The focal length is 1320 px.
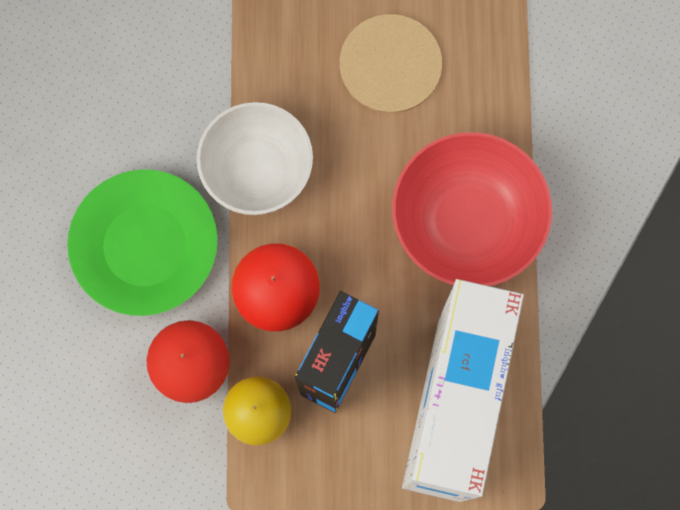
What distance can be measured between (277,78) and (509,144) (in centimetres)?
24.2

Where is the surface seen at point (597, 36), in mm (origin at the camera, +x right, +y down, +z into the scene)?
(258, -218, 1322)

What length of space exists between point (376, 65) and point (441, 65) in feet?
0.213

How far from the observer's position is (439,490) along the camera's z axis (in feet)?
3.610

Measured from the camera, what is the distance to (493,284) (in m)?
1.222

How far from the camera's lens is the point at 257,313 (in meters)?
1.201

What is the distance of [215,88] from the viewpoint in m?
1.313

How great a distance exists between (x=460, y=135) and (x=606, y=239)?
177 mm

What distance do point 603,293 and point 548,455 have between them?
0.908 m

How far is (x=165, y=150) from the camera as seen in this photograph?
1.300 m

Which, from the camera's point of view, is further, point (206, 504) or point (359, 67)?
point (359, 67)

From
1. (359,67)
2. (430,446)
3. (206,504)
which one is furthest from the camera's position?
(359,67)

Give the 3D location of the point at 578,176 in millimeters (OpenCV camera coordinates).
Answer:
(234, -77, 1292)

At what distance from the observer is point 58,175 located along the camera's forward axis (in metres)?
1.296

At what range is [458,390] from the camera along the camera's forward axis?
103.5 centimetres

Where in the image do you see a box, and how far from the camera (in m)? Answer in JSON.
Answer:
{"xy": [463, 392], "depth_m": 1.034}

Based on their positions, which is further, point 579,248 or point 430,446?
point 579,248

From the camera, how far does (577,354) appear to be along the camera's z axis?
7.084 feet
